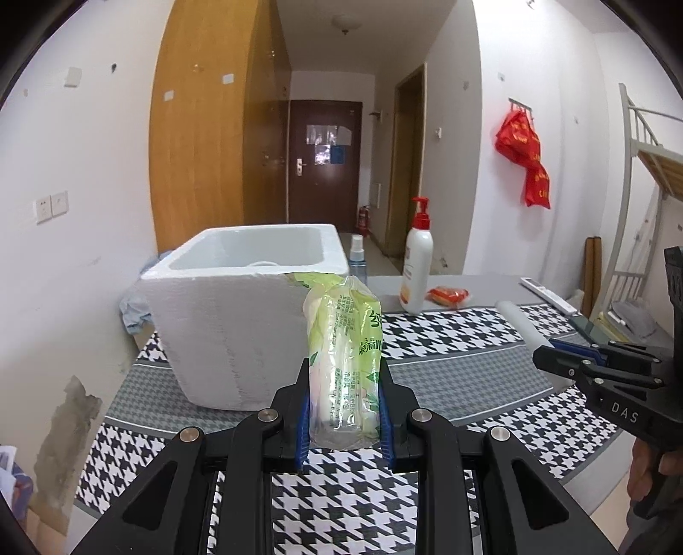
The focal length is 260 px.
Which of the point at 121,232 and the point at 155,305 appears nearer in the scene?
the point at 155,305

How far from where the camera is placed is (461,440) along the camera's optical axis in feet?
0.225

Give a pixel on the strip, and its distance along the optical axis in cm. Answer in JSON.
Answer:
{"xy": [519, 320], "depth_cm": 19.0}

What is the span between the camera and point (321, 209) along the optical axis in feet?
12.257

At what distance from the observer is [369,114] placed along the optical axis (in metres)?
2.935

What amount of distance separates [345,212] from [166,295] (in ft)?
12.615

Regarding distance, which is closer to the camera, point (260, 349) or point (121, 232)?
point (260, 349)

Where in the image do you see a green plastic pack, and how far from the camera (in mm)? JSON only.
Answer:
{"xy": [344, 350], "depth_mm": 103}

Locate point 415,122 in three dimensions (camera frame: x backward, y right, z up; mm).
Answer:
(-2262, 766, 1850)

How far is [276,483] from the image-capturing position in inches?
7.28

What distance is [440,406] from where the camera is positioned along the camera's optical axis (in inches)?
10.69

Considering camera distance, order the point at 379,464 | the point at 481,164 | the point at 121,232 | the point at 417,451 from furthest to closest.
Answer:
the point at 481,164, the point at 121,232, the point at 379,464, the point at 417,451

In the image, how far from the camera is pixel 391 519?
0.517 feet

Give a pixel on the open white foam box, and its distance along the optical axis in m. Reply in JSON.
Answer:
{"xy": [248, 316], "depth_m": 0.198}

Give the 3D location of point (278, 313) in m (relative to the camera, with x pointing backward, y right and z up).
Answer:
(-0.200, -0.051, -0.012)

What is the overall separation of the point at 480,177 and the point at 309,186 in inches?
110.79

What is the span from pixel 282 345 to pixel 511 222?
1.674 m

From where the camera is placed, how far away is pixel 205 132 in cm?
103.8

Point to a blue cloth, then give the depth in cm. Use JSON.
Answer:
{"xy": [132, 308], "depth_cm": 90.6}

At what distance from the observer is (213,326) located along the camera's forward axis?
0.198 m

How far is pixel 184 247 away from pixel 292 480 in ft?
0.851
